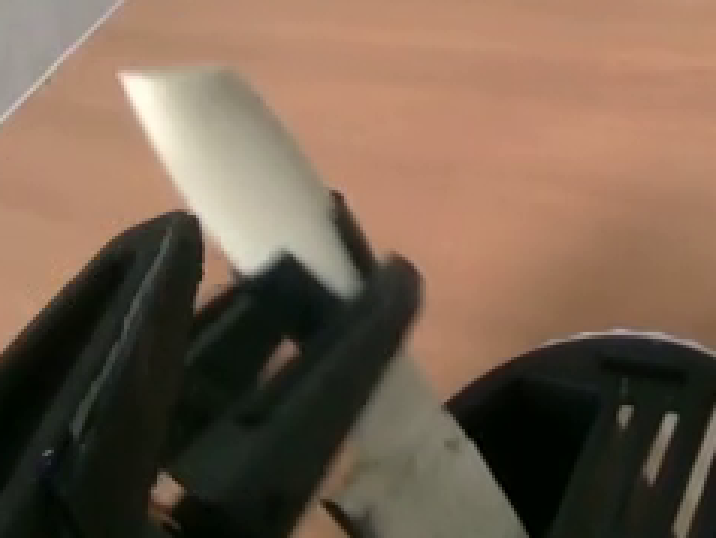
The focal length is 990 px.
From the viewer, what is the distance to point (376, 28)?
926 millimetres

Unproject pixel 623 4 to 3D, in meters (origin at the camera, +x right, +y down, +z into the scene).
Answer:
(0.215, -0.214, 0.773)

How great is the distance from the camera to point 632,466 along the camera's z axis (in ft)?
0.99

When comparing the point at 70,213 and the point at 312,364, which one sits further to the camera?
the point at 70,213

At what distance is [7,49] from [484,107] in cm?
57.9

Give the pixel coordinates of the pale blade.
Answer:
(439,521)

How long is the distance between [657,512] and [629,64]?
1.715ft

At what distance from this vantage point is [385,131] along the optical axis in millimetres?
849

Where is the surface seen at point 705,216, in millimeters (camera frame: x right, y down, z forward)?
(229, -35, 625)

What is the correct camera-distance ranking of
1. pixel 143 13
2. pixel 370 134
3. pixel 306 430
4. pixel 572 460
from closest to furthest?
pixel 306 430
pixel 572 460
pixel 370 134
pixel 143 13

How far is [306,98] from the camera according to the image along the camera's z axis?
3.055 ft

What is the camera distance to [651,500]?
292 millimetres

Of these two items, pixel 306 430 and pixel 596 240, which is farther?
pixel 596 240

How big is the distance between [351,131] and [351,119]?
1.6 centimetres

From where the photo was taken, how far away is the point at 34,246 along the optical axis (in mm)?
992

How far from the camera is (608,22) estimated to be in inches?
30.41

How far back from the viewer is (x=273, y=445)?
230mm

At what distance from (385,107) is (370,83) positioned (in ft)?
0.13
